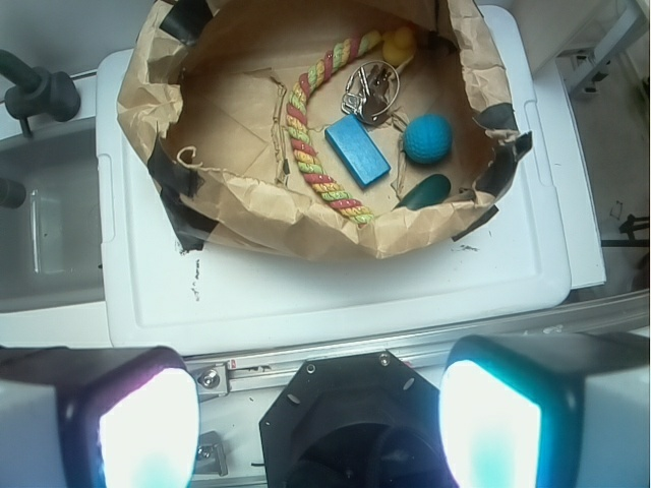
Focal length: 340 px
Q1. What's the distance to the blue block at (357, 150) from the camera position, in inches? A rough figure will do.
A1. The image puts the blue block at (357, 150) at a depth of 12 inches.

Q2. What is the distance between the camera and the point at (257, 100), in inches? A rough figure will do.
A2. The camera's distance to the point at (257, 100) comes out to 12 inches.

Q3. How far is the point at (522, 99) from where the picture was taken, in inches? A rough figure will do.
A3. Seen from the camera, the point at (522, 99) lies at a depth of 12 inches.

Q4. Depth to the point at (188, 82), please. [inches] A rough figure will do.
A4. The z-distance from the camera to the point at (188, 82) is 12 inches.

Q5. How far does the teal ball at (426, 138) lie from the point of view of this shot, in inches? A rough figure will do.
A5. The distance between the lens and the teal ball at (426, 138) is 11 inches.

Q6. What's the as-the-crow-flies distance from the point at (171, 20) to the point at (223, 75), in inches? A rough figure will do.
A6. The distance from the point at (171, 20) to the point at (223, 75) is 4 inches.

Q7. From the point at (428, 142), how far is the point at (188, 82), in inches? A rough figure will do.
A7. Between the point at (428, 142) and the point at (188, 82), the distance is 9 inches.

